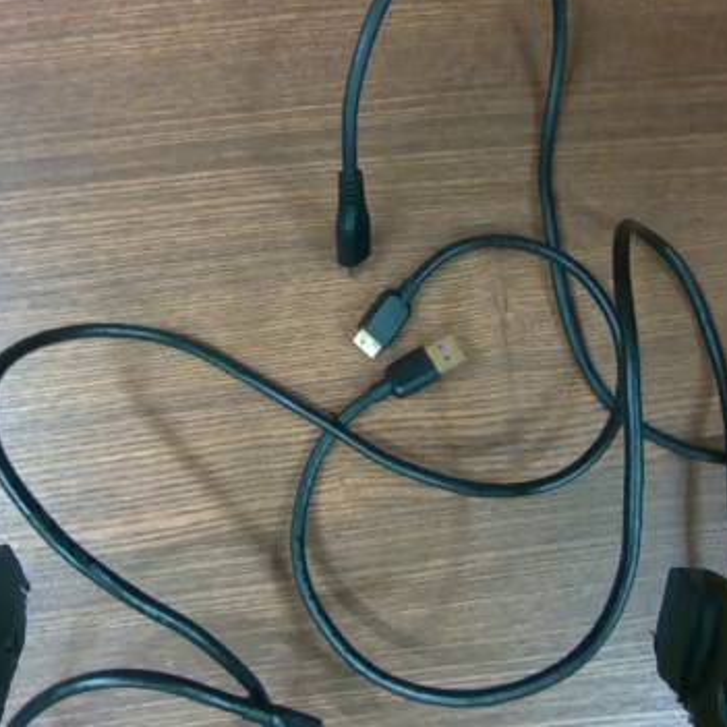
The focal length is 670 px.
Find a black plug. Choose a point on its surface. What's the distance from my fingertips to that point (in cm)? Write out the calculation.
Where the fingertips would meet: at (350, 599), depth ≈ 9.5 cm
Black plug: at (351, 216), depth ≈ 26.1 cm
Ahead = object depth - fingertip depth = 26.1 - 9.5 = 16.6 cm
Right of the fingertips ≈ 0.0 cm
Down from the fingertips ≈ -8.8 cm
Total distance = sqrt(ahead^2 + right^2 + down^2) = sqrt(16.6^2 + 0.0^2 + (-8.8)^2) = 18.8 cm
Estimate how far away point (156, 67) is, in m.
0.29
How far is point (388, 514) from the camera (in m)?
0.27
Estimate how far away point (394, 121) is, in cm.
29.5
